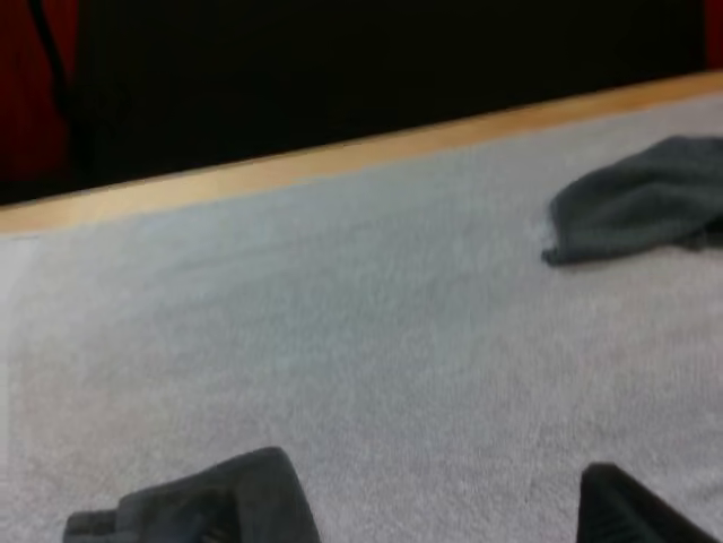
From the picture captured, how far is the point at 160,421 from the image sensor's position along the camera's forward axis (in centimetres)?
34.4

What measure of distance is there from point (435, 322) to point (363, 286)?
50mm

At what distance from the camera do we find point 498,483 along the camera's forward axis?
30.8 centimetres

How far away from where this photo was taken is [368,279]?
40.0cm

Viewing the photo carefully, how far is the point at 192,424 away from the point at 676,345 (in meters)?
0.247

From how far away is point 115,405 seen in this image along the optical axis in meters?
0.352

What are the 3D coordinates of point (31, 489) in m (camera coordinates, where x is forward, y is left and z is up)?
(0.322, 0.161, -0.096)

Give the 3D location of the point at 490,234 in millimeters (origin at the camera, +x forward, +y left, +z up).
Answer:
(419, -69, 30)

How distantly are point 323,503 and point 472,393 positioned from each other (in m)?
0.091

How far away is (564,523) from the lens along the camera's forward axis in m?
0.294

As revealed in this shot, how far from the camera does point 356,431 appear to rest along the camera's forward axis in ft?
1.086

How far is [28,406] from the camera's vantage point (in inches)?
14.01

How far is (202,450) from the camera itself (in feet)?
1.083

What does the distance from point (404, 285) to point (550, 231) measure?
9.7 centimetres

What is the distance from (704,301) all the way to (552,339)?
0.282 feet

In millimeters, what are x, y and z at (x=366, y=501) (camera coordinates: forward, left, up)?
(305, 5, -96)

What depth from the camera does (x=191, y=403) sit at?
0.350 meters

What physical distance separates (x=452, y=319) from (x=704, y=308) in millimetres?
133
